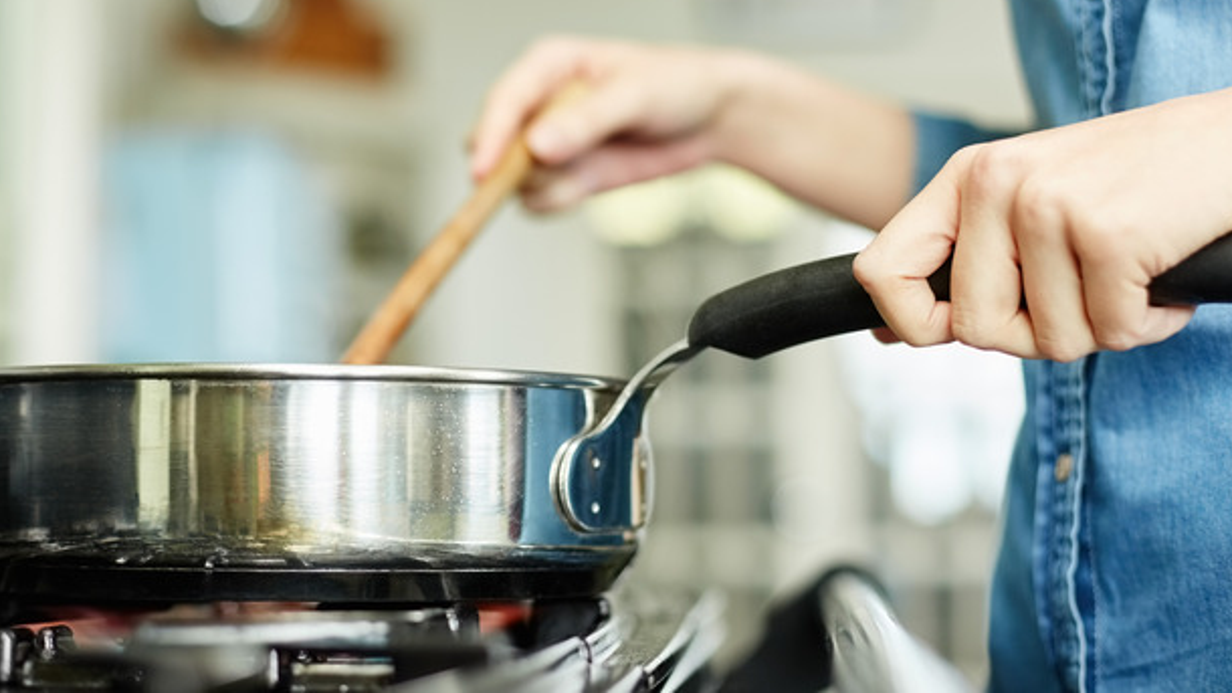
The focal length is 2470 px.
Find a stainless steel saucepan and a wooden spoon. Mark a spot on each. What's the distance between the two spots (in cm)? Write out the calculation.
Stainless steel saucepan: at (370, 463), depth ≈ 74.2 cm
Wooden spoon: at (447, 247), depth ≈ 98.7 cm
Difference across the image ≈ 6.6 cm
Depth difference = 98.7 − 74.2 = 24.5 cm
Distance = √(difference across the image² + depth difference²) = √(6.6² + 24.5²) = 25.4 cm
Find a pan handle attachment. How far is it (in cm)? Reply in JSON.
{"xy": [843, 308], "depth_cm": 74.1}
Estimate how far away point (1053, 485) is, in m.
0.862
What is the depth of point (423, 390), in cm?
74.7
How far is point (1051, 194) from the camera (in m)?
0.679
